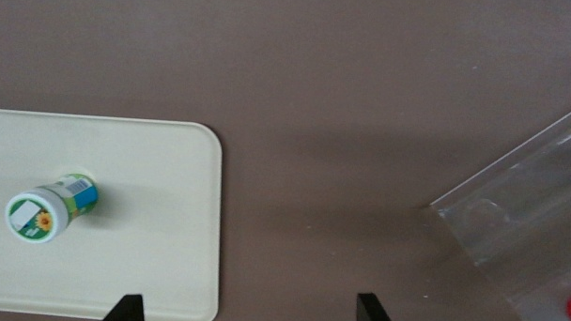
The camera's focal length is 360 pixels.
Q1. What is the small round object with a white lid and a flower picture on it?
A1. It is a small plastic bottle or tub with a printed label.

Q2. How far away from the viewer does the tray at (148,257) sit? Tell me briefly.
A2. 45.8cm.

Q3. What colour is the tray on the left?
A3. The tray is cream or off-white.

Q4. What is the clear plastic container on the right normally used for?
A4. It is normally used for holding or storing things.

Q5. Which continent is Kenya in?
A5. Kenya is in Africa.

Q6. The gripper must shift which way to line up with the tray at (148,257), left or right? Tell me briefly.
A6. Hmm, left.

